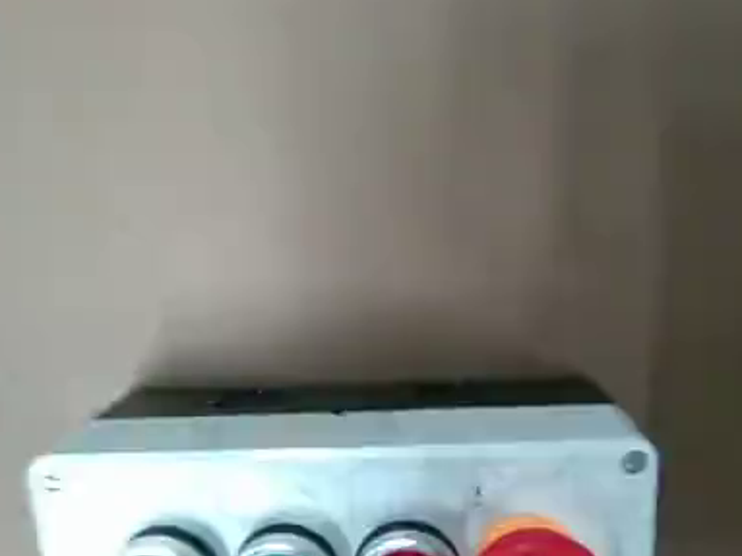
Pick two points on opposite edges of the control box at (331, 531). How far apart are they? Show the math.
Physical size: about 16.9 cm
Opposite edges: (38, 538), (652, 524)
Size in pixels = sqrt((652 - 38)^2 + (538 - 524)^2) = 614 px
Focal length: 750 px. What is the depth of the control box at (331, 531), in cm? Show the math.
Depth = focal length * physical size / size in pixels = 750 * 16.9 / 614 = 20.6 cm
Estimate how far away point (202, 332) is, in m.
0.259
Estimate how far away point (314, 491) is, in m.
0.202
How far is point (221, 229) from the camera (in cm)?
25.0
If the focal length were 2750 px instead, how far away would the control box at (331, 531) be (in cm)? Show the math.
Depth = focal length * physical size / size in pixels = 2750 * 16.9 / 614 = 75.7 cm
